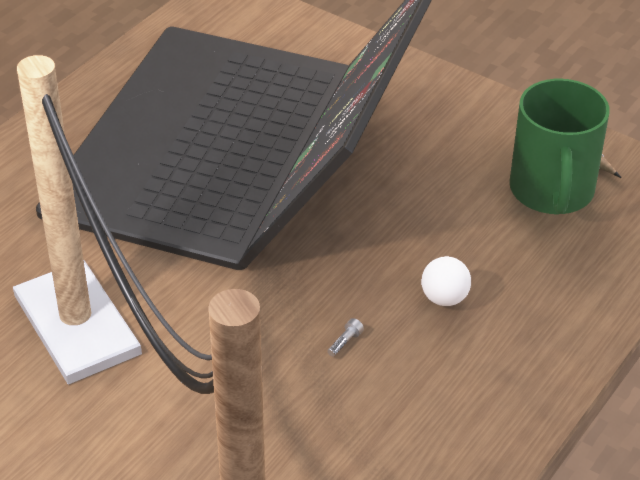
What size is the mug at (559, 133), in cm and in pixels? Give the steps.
Real span ≈ 12.5 cm
Opposite edges: (545, 212), (569, 79)
Apparent span = √((569 − 545)² + (212 − 79)²) = 135 px
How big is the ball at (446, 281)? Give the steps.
Real span ≈ 4.1 cm
Opposite edges: (446, 257), (446, 305)
Apparent span = 305 − 257 = 48 px
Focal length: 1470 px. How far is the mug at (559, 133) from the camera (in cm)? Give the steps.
Distance from the camera = focal length × real span / apparent span = 1470 × 12.5 / 135 = 136.1 cm
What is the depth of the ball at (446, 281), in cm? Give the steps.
Distance from the camera = focal length × real span / apparent span = 1470 × 4.1 / 48 = 125.6 cm
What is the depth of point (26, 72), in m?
1.06
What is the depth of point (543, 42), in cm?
263.7
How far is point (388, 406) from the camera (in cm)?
119.7
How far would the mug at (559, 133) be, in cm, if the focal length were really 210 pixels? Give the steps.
Distance from the camera = focal length × real span / apparent span = 210 × 12.5 / 135 = 19.4 cm
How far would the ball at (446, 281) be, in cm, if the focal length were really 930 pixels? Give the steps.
Distance from the camera = focal length × real span / apparent span = 930 × 4.1 / 48 = 79.4 cm
